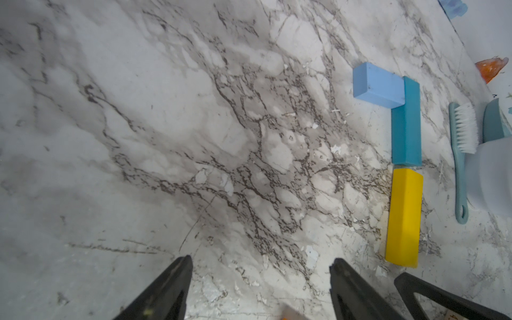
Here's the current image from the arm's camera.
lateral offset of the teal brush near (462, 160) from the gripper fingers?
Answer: 29.3 cm right.
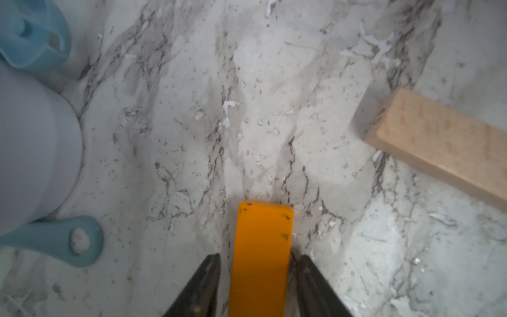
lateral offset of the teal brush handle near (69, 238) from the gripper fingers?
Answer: 12.6 cm left.
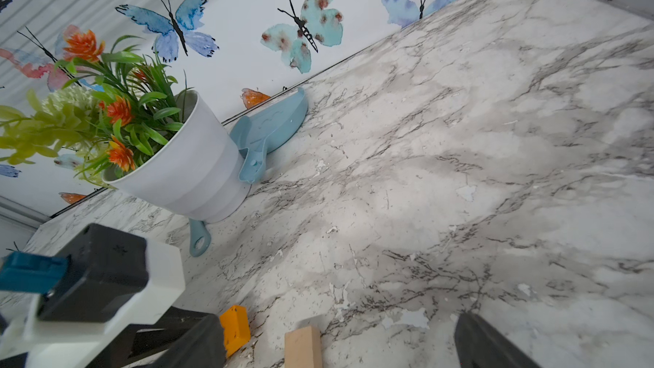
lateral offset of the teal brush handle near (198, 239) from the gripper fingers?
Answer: 18.1 cm left.
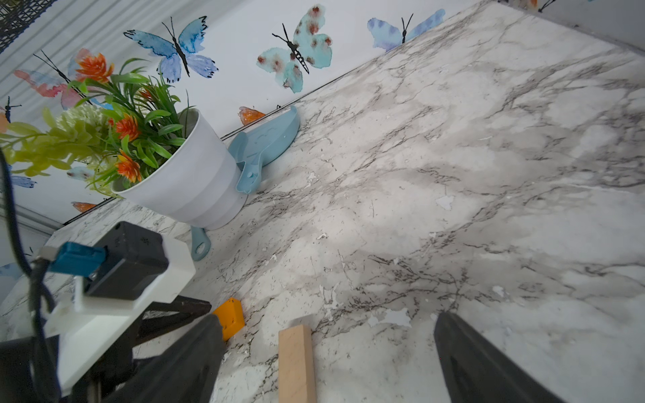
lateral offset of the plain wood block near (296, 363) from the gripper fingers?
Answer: 2.2 cm left.
